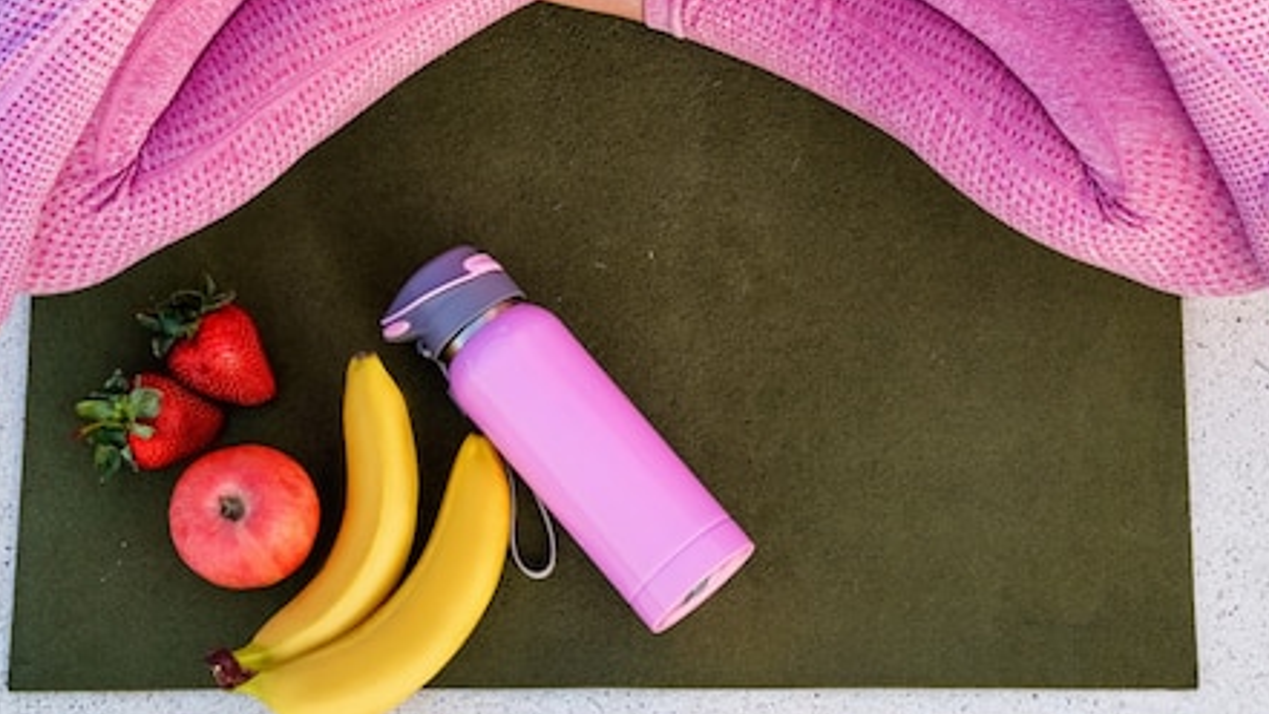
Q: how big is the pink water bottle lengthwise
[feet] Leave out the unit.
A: 0.7
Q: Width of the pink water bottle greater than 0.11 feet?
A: yes
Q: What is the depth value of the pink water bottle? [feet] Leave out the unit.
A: 4.0
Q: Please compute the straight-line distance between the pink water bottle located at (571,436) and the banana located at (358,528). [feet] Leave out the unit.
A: 0.4
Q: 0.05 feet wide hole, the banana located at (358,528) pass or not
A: no
